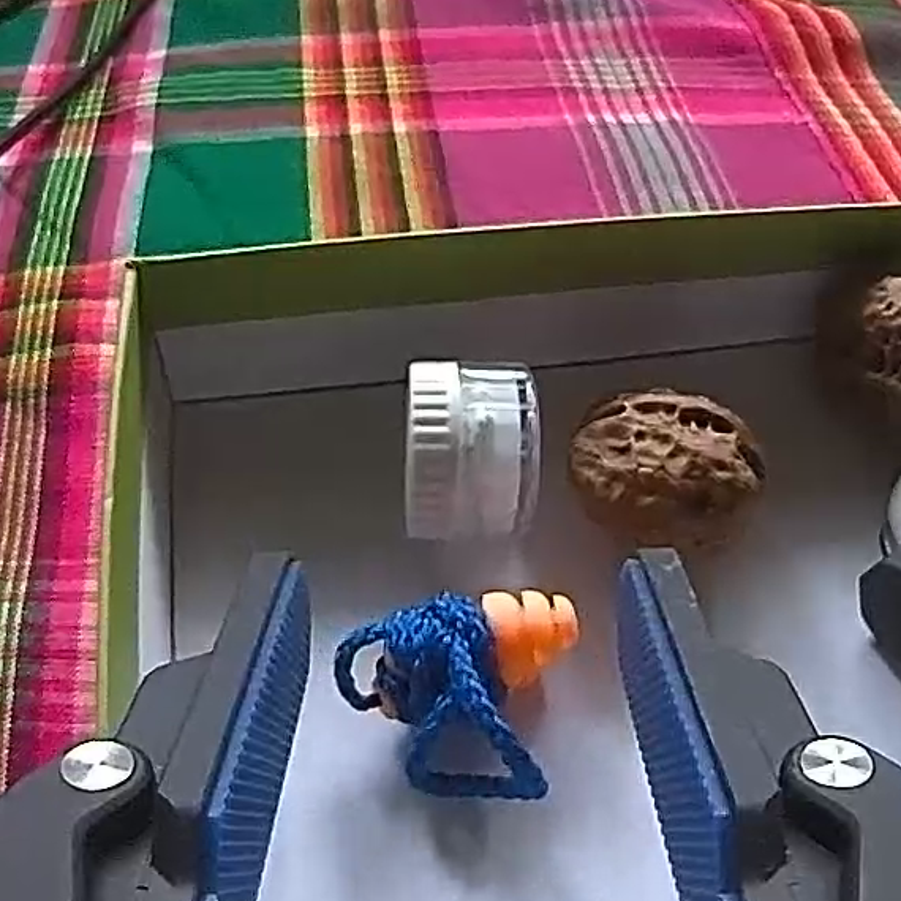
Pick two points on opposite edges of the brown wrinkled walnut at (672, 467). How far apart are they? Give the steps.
Actual span ≈ 3.0 cm
Edge pixels: (569, 467), (765, 467)
Span in the image = 765 - 569 = 196 px
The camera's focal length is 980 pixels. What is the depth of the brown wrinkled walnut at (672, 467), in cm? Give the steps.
Distance from the camera = focal length · actual span / span in the image = 980 · 3.0 / 196 = 15.0 cm
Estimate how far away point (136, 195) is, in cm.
20.3
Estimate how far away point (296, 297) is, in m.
0.154
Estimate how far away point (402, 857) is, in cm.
11.9
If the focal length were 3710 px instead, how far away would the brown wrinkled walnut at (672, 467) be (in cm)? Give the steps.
Distance from the camera = focal length · actual span / span in the image = 3710 · 3.0 / 196 = 56.8 cm
